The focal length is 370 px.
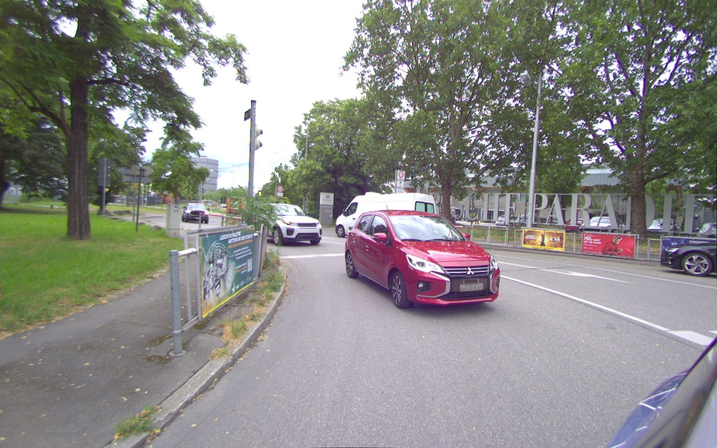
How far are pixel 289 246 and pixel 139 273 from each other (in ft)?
24.3

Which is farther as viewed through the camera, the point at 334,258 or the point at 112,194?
the point at 112,194

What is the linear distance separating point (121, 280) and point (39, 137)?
72.3ft

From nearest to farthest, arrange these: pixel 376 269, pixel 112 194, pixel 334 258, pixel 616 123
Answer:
pixel 376 269 < pixel 334 258 < pixel 616 123 < pixel 112 194

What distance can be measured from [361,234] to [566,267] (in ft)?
21.0

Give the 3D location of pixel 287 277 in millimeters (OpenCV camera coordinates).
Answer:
(-1350, 1132, 7526)

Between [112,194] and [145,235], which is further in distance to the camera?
[112,194]

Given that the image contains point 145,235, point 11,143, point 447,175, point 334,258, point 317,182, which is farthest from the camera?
point 317,182

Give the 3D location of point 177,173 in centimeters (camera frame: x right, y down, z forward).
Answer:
(-2766, -696, 5826)

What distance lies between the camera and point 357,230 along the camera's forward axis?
25.8 ft

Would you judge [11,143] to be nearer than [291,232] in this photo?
No

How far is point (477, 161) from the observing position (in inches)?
1169

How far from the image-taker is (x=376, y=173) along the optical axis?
25.9m

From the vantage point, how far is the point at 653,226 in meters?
22.7

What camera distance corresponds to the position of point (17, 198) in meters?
40.6

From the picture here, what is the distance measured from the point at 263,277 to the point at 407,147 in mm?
18556

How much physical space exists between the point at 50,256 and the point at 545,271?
10682 millimetres

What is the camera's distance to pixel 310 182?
1488 inches

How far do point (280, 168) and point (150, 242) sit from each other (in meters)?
39.3

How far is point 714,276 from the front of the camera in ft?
31.9

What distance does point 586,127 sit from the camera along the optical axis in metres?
21.0

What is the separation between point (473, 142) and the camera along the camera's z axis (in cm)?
2812

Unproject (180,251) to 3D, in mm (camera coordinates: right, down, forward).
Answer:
(-1691, 297, 3632)
